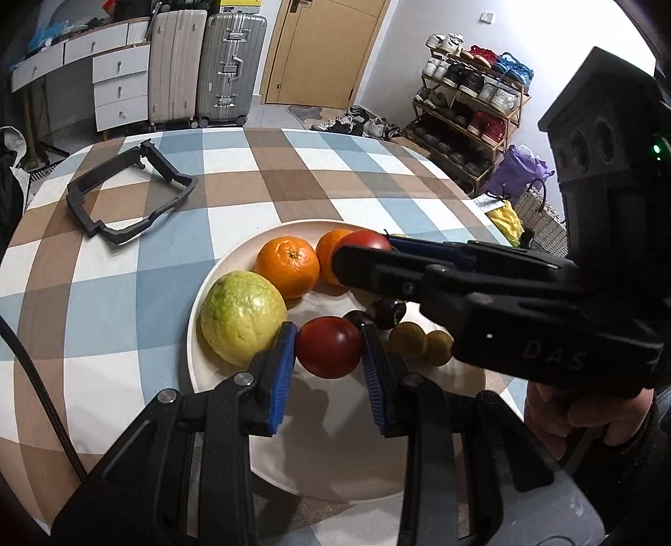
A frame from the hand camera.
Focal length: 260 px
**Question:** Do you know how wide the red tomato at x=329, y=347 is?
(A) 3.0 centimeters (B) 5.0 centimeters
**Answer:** A

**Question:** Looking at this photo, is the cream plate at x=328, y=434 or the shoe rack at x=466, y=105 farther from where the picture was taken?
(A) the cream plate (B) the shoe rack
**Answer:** B

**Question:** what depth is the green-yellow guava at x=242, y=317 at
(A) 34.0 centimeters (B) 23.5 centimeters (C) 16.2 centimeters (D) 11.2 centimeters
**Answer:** D

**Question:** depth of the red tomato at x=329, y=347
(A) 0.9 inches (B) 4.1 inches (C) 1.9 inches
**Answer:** B

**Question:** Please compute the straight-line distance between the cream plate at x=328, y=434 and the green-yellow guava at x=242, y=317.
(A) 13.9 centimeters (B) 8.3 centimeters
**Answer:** B

